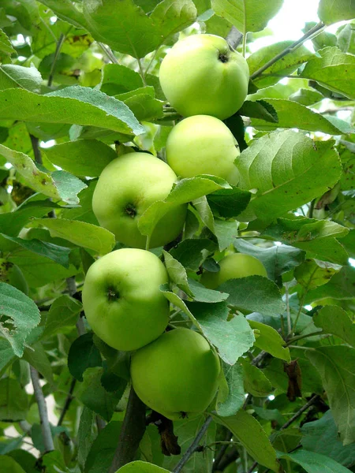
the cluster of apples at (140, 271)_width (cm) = 12
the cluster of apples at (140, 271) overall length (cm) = 26
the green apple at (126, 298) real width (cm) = 7
